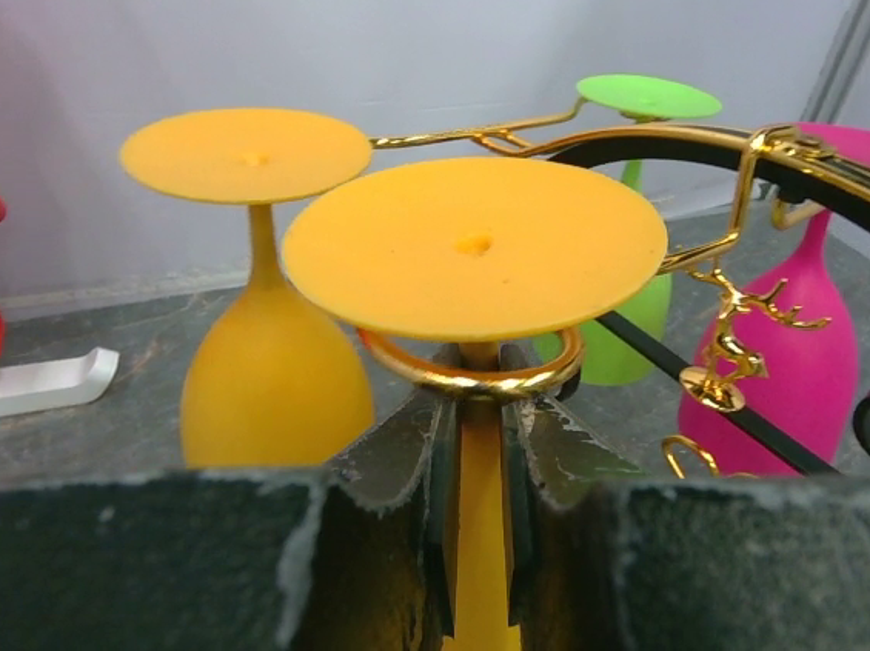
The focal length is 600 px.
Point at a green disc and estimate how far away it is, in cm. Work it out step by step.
Position in the image: (633, 96)
Edges: (577, 92), (717, 100)
Size in pixels = sqrt((717 - 577)**2 + (100 - 92)**2) = 140 px
Real size ~ 7.6 cm
Depth = focal length * real size / size in pixels = 600 * 7.6 / 140 = 32.6 cm
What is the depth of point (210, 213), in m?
0.50
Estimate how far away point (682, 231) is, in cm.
72.1
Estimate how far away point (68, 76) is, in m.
0.41
